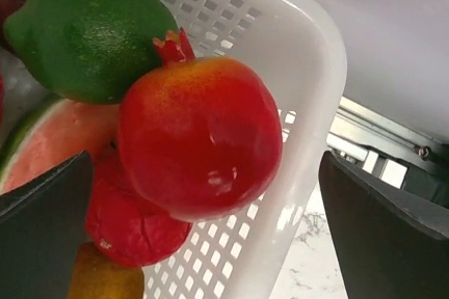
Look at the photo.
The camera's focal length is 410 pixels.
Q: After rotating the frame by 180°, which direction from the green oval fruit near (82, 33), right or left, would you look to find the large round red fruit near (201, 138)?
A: left
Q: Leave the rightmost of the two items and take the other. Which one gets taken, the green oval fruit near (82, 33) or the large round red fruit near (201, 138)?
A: the green oval fruit
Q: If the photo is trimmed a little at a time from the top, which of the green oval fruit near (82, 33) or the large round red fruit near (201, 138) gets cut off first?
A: the green oval fruit
